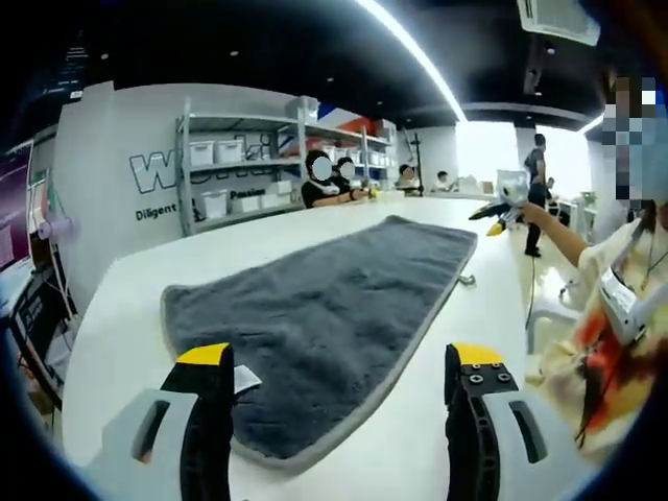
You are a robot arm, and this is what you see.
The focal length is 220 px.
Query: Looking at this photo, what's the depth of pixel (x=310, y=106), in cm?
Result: 267.4 cm.
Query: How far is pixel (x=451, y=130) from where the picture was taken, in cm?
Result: 500.0 cm.
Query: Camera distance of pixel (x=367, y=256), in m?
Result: 0.432 m.
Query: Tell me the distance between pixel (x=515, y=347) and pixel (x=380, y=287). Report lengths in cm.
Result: 19.3 cm.
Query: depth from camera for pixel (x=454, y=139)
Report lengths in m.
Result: 5.020 m.
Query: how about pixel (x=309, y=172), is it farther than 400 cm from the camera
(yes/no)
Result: No.
